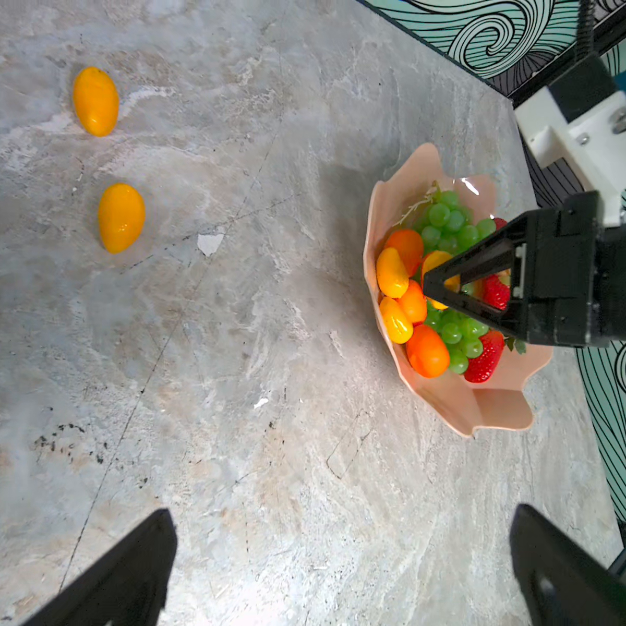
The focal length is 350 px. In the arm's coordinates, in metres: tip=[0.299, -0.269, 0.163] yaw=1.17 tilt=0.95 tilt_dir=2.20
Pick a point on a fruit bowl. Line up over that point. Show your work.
Fruit bowl: pixel (489, 405)
Where the gripper would land: (199, 475)
Gap right in the image ≈ 0.232 m
Gap up in the image ≈ 0.045 m
Image right, in the arm's axes = (cos(yaw), sin(yaw)) = (cos(1.17), sin(1.17)) = (0.390, 0.921)
Image up, in the arm's axes = (-sin(yaw), cos(yaw)) = (-0.921, 0.390)
Move = gap right × image right + gap up × image up = 0.232 × (0.390, 0.921) + 0.045 × (-0.921, 0.390) = (0.049, 0.231) m
Goal = tip + move = (0.299, -0.269) + (0.049, 0.231) = (0.348, -0.038) m
Distance to move = √(0.049² + 0.231²) = 0.236 m
Lined up before the move (within 0.02 m)? 0.236 ≥ 0.02, so no
